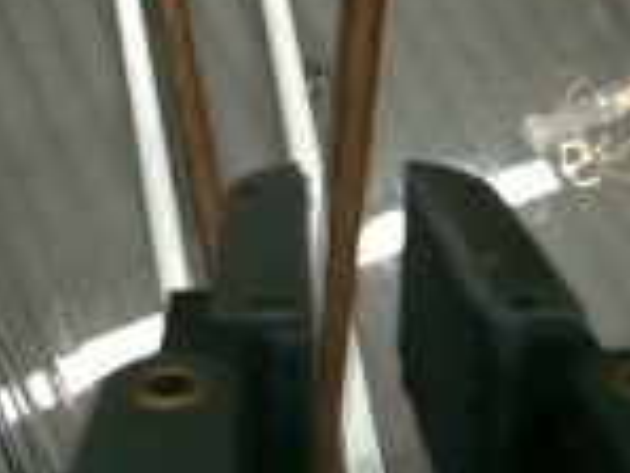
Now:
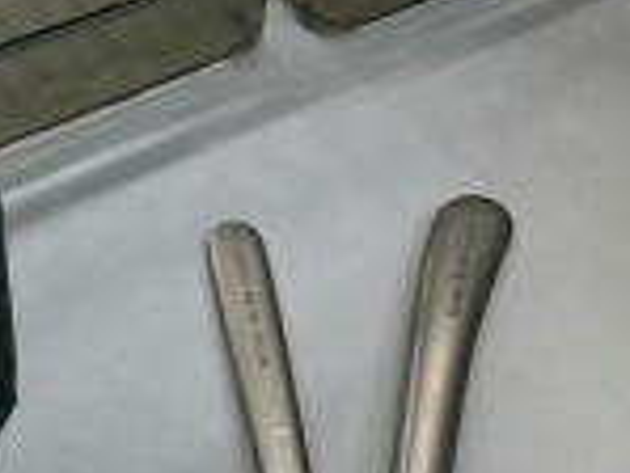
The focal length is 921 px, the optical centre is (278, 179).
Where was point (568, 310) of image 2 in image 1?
out of view
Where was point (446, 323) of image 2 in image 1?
out of view
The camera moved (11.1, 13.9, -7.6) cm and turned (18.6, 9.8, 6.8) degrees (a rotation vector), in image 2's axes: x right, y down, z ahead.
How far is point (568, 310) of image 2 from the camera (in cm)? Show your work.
Same point in image 1: out of view, so can't triangulate
Depth by eye ≈ 20.9 cm
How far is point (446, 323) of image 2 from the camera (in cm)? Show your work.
Same point in image 1: out of view, so can't triangulate
Depth by eye ≈ 19.7 cm
